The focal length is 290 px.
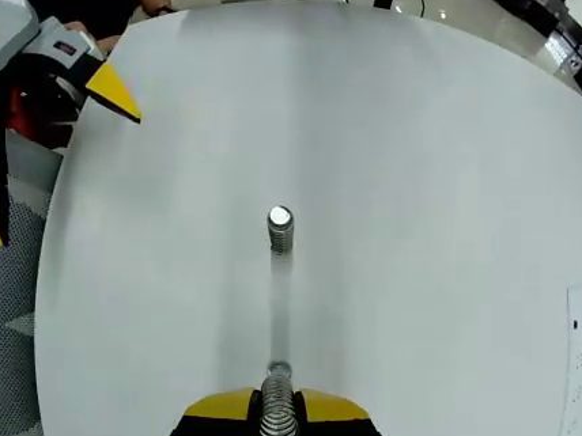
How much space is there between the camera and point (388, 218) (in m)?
0.226

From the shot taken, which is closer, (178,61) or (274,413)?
(274,413)

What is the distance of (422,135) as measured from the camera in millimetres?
262

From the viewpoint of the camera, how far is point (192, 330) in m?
0.189

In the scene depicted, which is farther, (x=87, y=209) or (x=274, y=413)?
(x=87, y=209)

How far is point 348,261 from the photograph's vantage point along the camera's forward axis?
21.2 centimetres

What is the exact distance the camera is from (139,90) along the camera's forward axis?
281mm

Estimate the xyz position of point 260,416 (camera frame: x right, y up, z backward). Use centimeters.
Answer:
(-1.0, -7.1, -8.6)

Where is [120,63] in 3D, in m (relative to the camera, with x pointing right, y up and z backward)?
(-0.226, 0.228, -0.308)

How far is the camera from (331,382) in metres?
0.178

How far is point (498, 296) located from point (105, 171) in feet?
1.272

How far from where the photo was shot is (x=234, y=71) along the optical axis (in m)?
0.287

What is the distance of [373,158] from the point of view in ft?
0.810

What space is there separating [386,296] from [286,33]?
1.082ft

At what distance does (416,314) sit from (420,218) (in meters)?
0.080

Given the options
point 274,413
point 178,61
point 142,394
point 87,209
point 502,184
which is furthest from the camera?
point 178,61

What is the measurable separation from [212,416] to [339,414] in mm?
42
